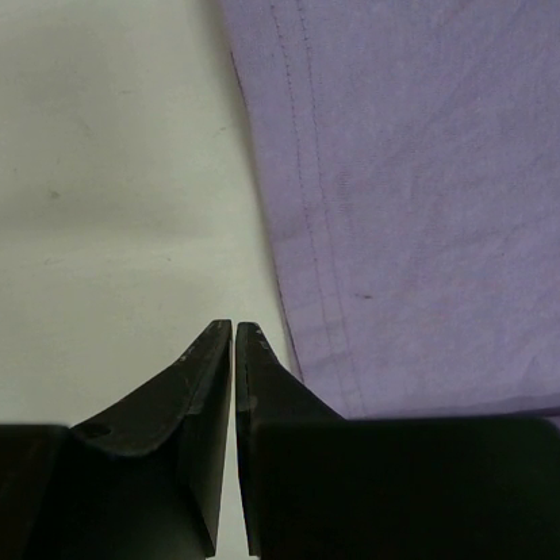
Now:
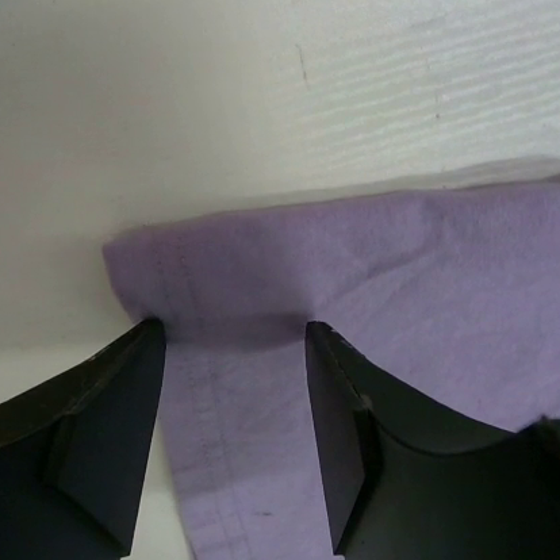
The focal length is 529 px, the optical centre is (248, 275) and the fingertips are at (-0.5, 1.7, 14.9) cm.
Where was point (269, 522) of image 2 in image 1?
[369, 307]
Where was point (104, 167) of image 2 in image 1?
out of view
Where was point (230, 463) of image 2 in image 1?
[332, 233]
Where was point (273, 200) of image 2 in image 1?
out of view
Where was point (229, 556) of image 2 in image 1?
[326, 344]
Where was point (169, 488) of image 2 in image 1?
[268, 265]
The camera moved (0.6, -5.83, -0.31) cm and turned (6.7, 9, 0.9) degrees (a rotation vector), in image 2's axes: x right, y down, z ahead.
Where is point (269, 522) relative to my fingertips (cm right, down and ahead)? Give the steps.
In image 1: (369, 307)
Lens distortion: small
With the camera's turn undone = (369, 307) rotated by (-6.7, -9, -0.9) degrees = (286, 367)
Disparity in y = 367 - 522 = -155 px
Pixels from centre = 367 - 275 = 92 px
Depth = (focal length * move down - pixels from centre * move ahead) / disparity = (529 * (-5.83) - 92 * (-0.31)) / (-155) = (-3084.07 - (-28.52)) / (-155) = -3055.55 / (-155) = 19.7 cm
Right of the camera = (x - centre x) * depth / focal length = (269 - 248) * 19.7 / 529 = 0.8 cm
Down from the camera = (y - centre y) * depth / focal length = (522 - 275) * 19.7 / 529 = 9.2 cm
From the fingertips = (right, down, depth) - fingertips = (0.8, 9.2, 19.7) - (-0.5, 1.7, 14.9) = (1.3, 7.5, 4.8) cm
Between the fingers? no
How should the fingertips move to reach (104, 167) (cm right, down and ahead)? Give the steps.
In image 1: out of view, so can't triangulate
Depth by eye: about 13.3 cm
Right of the camera = (x - centre x) * depth / focal length = (104 - 248) * 13.3 / 529 = -3.6 cm
Down from the camera = (y - centre y) * depth / focal length = (167 - 275) * 13.3 / 529 = -2.7 cm
From the fingertips = (right, down, depth) - fingertips = (-3.6, -2.7, 13.3) - (-0.5, 1.7, 14.9) = (-3.1, -4.4, -1.6) cm
Between the fingers? no
